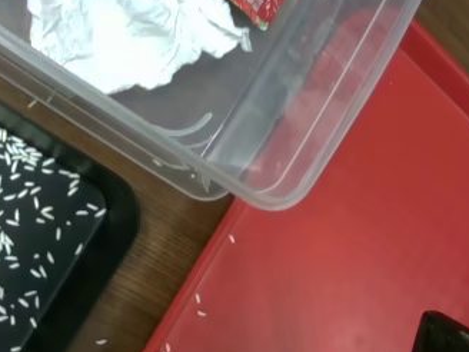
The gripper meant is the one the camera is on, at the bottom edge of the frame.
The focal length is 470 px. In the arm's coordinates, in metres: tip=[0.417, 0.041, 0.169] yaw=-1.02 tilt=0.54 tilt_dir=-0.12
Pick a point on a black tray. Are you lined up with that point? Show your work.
Black tray: pixel (97, 235)
Spot straight below the gripper: (80, 218)
Error right in the picture: about 0.010 m
Error up in the picture: about -0.011 m
Picture right, in the arm's axes = (cos(yaw), sin(yaw)) = (cos(-1.02), sin(-1.02)) = (0.523, -0.852)
Picture up, in the arm's axes = (-sin(yaw), cos(yaw)) = (0.852, 0.523)
Move = error right * picture right + error up * picture up = 0.010 * (0.523, -0.852) + (-0.011) * (0.852, 0.523) = (-0.004, -0.014) m
Target = tip + move = (0.417, 0.041) + (-0.004, -0.014) = (0.413, 0.027) m
Length of the move = sqrt((-0.004)^2 + (-0.014)^2) = 0.015 m
Lined up (within 0.02 m)? 0.015 < 0.02, so yes
